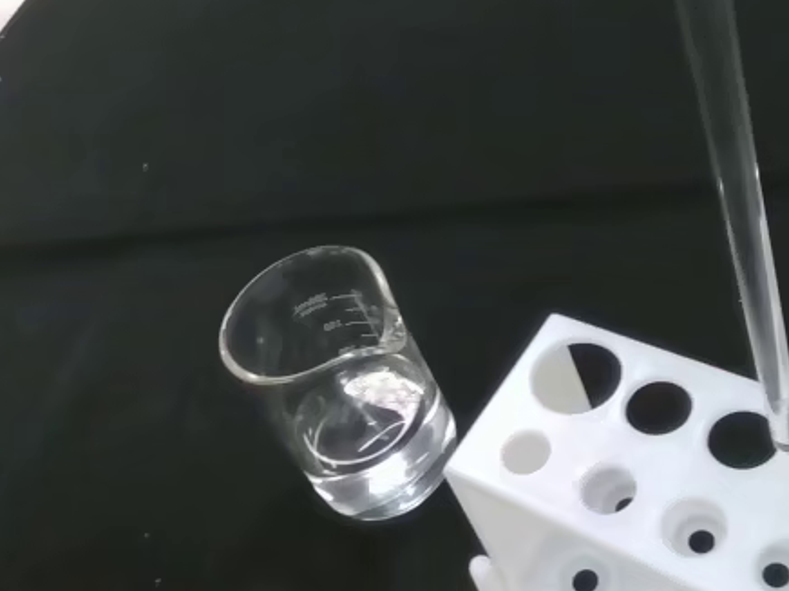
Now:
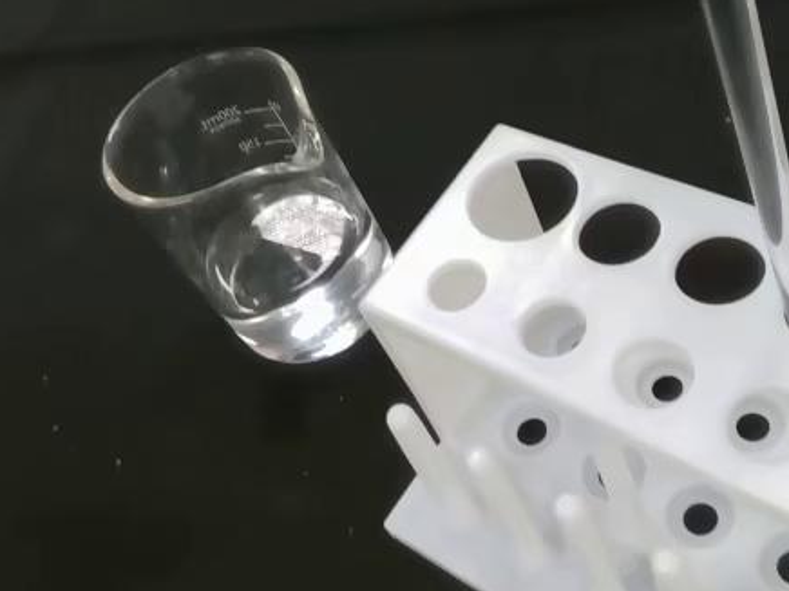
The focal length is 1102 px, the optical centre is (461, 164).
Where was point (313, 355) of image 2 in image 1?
[387, 511]
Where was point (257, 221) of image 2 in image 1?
[343, 394]
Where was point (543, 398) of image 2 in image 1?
[602, 550]
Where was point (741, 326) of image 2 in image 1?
[763, 486]
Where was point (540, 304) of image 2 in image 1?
[596, 468]
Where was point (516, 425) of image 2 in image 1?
[572, 575]
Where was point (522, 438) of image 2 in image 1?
[576, 587]
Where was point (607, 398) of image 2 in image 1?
[656, 550]
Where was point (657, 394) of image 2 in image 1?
[693, 547]
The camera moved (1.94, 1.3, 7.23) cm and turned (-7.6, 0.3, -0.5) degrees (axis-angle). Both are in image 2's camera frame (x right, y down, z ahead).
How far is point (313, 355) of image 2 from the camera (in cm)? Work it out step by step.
In image 1: (387, 511)
Lens distortion: small
Without the rotation = (387, 511) rotated by (7.6, -0.3, 0.5) degrees = (381, 355)
Shift in x = 381 - 313 = 68 px
Pixels from centre = 381 - 461 = -80 px
Depth = (focal length × move right - pixels from centre × move ahead) / shift = (1102 × 1.94 - (-80) × 7.23) / 68 = (2137.88 - (-578.4)) / 68 = 2716.28 / 68 = 39.9 cm
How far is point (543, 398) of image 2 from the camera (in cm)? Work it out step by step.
In image 1: (602, 550)
Lens distortion: small
Without the rotation = (602, 550) rotated by (7.6, -0.3, 0.5) degrees = (589, 393)
Shift in x = 589 - 543 = 46 px
Pixels from centre = 589 - 461 = 128 px
Depth = (focal length × move right - pixels from centre × move ahead) / shift = (1102 × 1.94 - 128 × 7.23) / 46 = (2137.88 - 925.44) / 46 = 1212.44 / 46 = 26.4 cm
